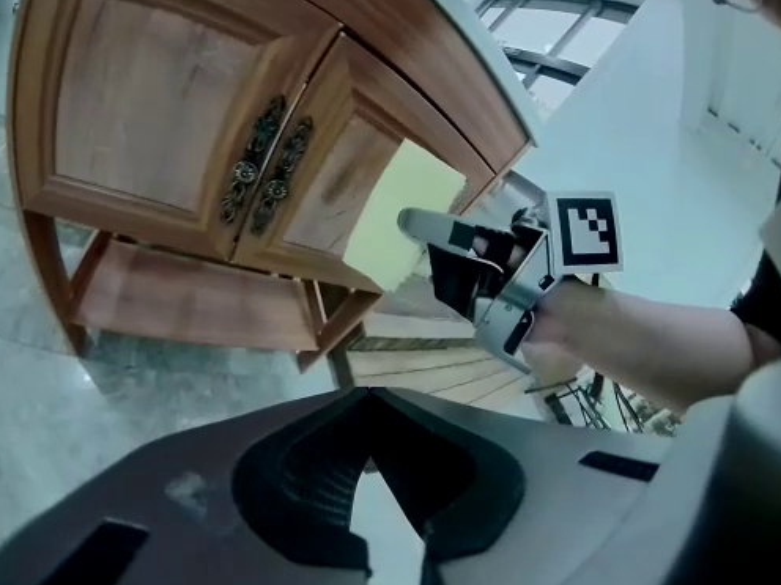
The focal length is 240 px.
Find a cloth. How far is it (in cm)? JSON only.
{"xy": [391, 217], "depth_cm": 23.4}
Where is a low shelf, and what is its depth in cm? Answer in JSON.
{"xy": [169, 305], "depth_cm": 41.3}
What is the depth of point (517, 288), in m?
0.163
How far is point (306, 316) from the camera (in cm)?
62.5
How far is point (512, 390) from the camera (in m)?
1.180
